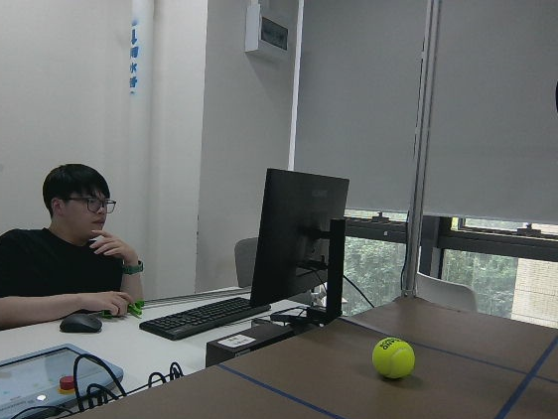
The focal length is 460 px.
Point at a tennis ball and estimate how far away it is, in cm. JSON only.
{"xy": [393, 354], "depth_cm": 75.2}
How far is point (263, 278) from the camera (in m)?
1.052
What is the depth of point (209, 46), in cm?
238.1
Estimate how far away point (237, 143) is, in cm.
260.8
